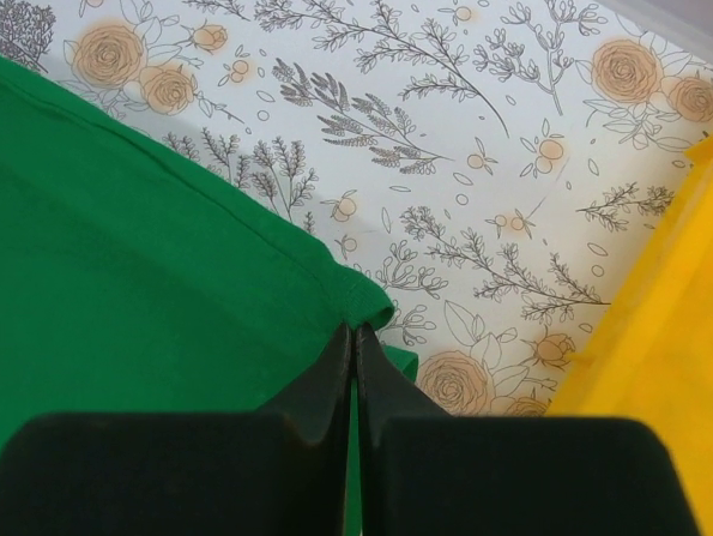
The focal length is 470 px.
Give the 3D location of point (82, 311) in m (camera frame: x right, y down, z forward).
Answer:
(-0.133, 0.021, 0.227)

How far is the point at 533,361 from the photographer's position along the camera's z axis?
234 millimetres

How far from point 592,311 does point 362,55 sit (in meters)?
0.185

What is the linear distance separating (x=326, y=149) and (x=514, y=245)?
11.2cm

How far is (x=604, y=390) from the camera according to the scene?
170 mm

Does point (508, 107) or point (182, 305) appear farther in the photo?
point (508, 107)

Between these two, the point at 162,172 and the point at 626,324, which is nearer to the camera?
the point at 626,324

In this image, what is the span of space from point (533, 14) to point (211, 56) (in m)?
0.185

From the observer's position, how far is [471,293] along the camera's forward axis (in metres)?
0.240

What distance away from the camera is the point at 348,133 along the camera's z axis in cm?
25.5

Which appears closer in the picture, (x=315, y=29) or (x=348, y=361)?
(x=348, y=361)

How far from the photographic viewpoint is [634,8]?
0.888 ft

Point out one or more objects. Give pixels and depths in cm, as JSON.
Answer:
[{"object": "yellow tray", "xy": [682, 341], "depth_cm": 23.4}]

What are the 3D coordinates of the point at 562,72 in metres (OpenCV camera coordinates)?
(0.115, -0.109, 0.262)

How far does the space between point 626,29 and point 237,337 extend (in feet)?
0.895

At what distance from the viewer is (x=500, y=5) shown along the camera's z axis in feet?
0.884

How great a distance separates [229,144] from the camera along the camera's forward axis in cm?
25.4

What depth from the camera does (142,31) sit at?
0.874 feet
